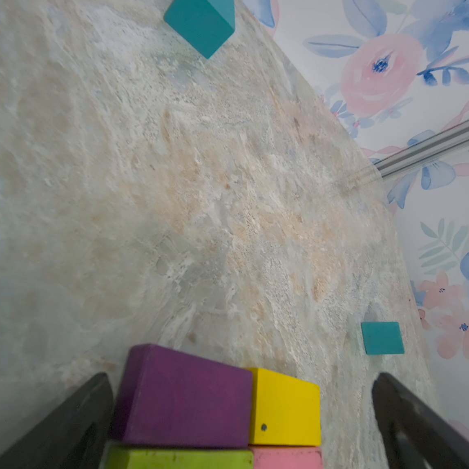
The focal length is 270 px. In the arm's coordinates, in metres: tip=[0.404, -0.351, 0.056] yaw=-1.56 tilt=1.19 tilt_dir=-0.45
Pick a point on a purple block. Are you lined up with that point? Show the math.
Purple block: at (184, 396)
Spot straight below the gripper: (194, 385)
Gap right in the image ≈ -0.005 m
Gap up in the image ≈ -0.003 m
Image right, in the arm's axes = (cos(yaw), sin(yaw)) = (cos(-1.56), sin(-1.56)) = (0.011, -1.000)
Image up, in the arm's axes = (-sin(yaw), cos(yaw)) = (1.000, 0.011)
Move = gap right * image right + gap up * image up = -0.005 * (0.011, -1.000) + (-0.003) * (1.000, 0.011) = (-0.003, 0.005) m
New position = tip + move = (0.404, -0.351) + (-0.003, 0.005) = (0.401, -0.346) m
Distance to move = sqrt((-0.003)^2 + 0.005^2) = 0.006 m
Lined up (within 0.02 m)? 0.006 < 0.02, so yes
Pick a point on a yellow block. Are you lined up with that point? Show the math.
Yellow block: at (283, 407)
Spot straight below the gripper: (194, 385)
Gap right in the image ≈ 0.060 m
Gap up in the image ≈ -0.009 m
Image right, in the arm's axes = (cos(yaw), sin(yaw)) = (cos(-1.56), sin(-1.56)) = (0.011, -1.000)
Image up, in the arm's axes = (-sin(yaw), cos(yaw)) = (1.000, 0.011)
Move = gap right * image right + gap up * image up = 0.060 * (0.011, -1.000) + (-0.009) * (1.000, 0.011) = (-0.008, -0.060) m
New position = tip + move = (0.404, -0.351) + (-0.008, -0.060) = (0.396, -0.411) m
Distance to move = sqrt((-0.008)^2 + (-0.060)^2) = 0.061 m
Lined up (within 0.02 m)? 0.061 >= 0.02, so no
